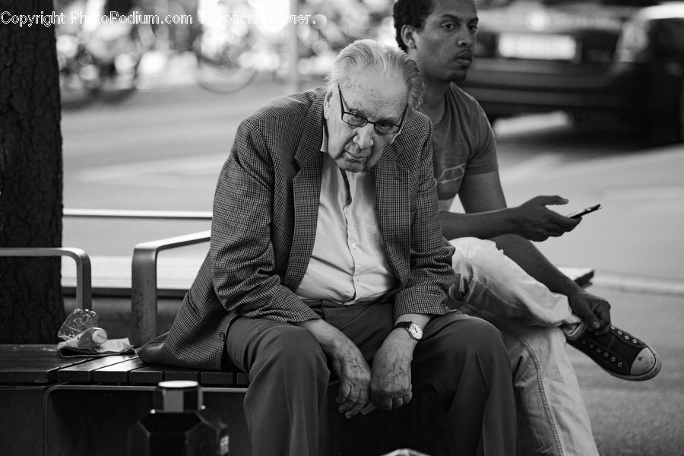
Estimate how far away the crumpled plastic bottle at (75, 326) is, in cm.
754.7
